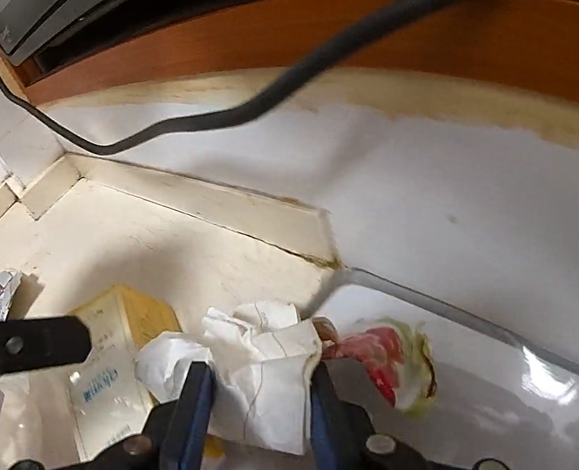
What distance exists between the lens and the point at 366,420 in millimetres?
86

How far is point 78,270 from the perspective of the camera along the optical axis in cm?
31.2

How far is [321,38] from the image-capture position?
0.124m

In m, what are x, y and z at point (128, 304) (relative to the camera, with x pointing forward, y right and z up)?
(0.178, -0.081, -0.035)

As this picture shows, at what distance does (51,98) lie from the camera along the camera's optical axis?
0.320 m

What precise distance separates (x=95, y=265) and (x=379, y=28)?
301 millimetres

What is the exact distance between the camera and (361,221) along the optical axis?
195 millimetres

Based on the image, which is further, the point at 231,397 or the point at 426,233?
the point at 426,233

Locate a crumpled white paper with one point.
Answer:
[265, 342]

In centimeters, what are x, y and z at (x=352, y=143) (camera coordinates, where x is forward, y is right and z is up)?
(16.2, 2.8, 4.0)

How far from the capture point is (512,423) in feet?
0.445

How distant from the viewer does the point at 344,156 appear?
0.170m

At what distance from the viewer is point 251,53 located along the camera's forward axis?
5.92 inches

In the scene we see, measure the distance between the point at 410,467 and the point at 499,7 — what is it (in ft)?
0.385

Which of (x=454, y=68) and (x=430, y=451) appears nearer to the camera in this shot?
(x=454, y=68)

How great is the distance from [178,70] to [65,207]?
32.8cm

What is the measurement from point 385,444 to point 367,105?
0.119m

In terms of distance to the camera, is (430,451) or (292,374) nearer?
(292,374)
